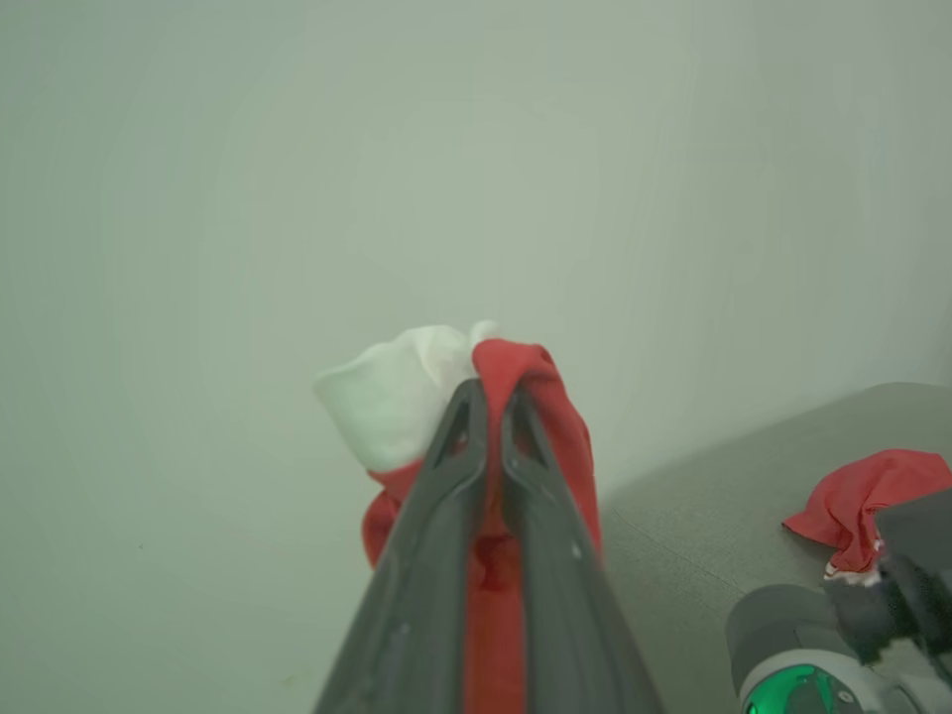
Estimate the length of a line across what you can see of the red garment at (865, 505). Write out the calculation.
Physical size ≈ 13.9 cm
Endpoints: (826, 546), (918, 451)
Size in the image = √((918 − 826)² + (546 − 451)²) = 132 px
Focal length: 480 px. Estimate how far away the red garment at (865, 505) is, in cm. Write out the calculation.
Depth = focal length × physical size ÷ size in the image = 480 × 13.9 ÷ 132 = 50.5 cm
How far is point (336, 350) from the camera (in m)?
0.486
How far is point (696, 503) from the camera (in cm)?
63.7
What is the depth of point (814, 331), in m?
0.925
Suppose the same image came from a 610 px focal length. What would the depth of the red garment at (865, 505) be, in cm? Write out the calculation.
Depth = focal length × physical size ÷ size in the image = 610 × 13.9 ÷ 132 = 64.2 cm
